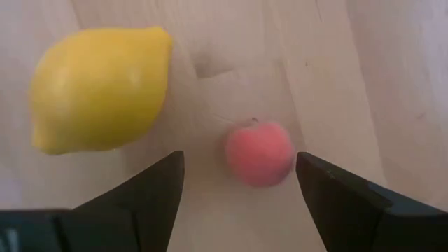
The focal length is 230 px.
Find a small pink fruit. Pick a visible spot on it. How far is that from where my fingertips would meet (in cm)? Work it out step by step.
Where the fingertips would meet: at (245, 162), depth ~ 10.9 cm
Small pink fruit: at (258, 154), depth ~ 10.9 cm
Ahead = object depth - fingertip depth = 10.9 - 10.9 = 0.0 cm
Right of the fingertips ~ 0.7 cm
Down from the fingertips ~ -0.4 cm
Distance = sqrt(ahead**2 + right**2 + down**2) = sqrt(0.0**2 + 0.7**2 + (-0.4)**2) = 0.8 cm
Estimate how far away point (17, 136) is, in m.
0.108
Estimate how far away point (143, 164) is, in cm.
11.8
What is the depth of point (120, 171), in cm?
11.7
